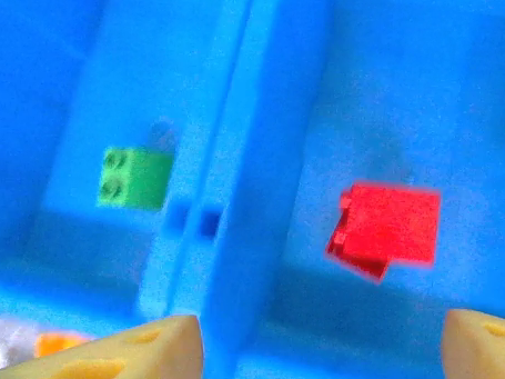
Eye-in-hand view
1. From the viewpoint of someone looking out from the camera, is the green brick seen at [134, 173] on their right or left?
left
2. A crop window is centered on the green brick seen at [134, 173]. To re-center it on the red lego seen at [386, 227], which way should it slide, left or right?
right
